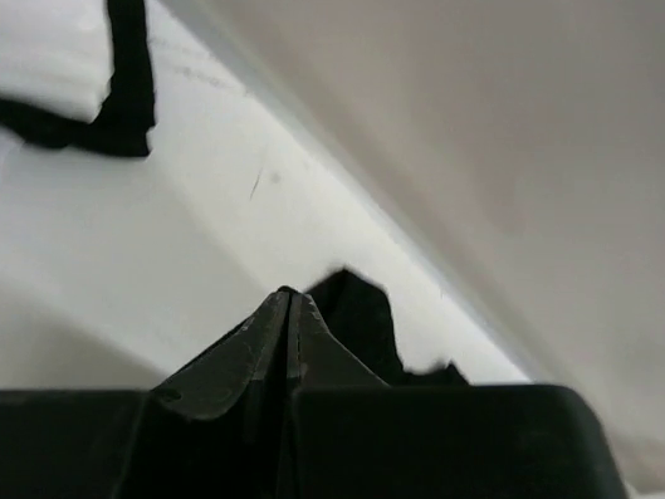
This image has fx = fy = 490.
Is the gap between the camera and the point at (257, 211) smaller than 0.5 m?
yes
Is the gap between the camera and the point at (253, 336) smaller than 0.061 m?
no
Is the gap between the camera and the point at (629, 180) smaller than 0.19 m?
no
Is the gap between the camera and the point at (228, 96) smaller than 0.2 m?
no
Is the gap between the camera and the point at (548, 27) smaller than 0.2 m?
no
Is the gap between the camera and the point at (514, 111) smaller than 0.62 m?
yes
